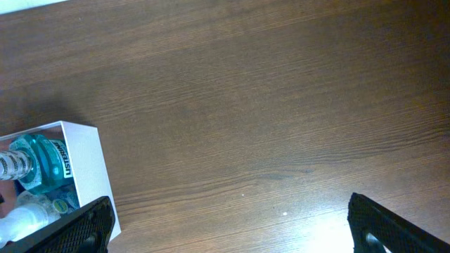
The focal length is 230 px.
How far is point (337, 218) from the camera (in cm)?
39.3
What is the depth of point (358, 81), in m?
0.42
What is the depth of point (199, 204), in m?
0.40
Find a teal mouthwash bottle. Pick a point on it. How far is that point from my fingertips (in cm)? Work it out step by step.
Where the fingertips would meet: pixel (222, 209), depth ≈ 9.5 cm
Teal mouthwash bottle: pixel (35, 164), depth ≈ 27.7 cm
Forward = object depth - fingertip depth = 27.7 - 9.5 = 18.2 cm
Right of the fingertips ≈ -23.0 cm
Down from the fingertips ≈ 1.2 cm
Distance = √(forward² + right² + down²) = √(18.2² + (-23.0)² + 1.2²) = 29.4 cm
